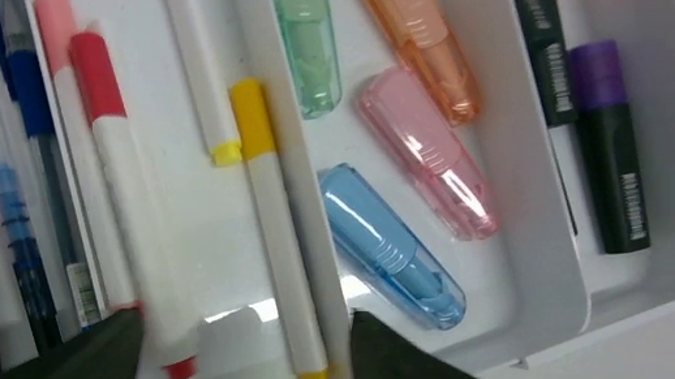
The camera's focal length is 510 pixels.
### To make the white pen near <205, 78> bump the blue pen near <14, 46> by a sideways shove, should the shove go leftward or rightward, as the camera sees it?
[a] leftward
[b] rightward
a

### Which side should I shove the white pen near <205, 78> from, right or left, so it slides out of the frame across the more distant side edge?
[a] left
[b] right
a

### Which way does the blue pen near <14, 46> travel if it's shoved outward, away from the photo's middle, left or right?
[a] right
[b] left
b

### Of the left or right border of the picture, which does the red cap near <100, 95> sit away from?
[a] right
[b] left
a

